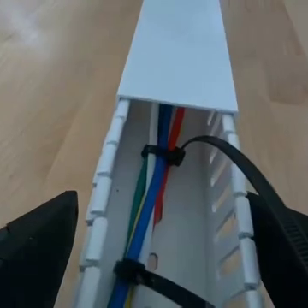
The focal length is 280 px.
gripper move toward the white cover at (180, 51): right by 1.3 centimeters, up by 5.7 centimeters, forward by 5.4 centimeters
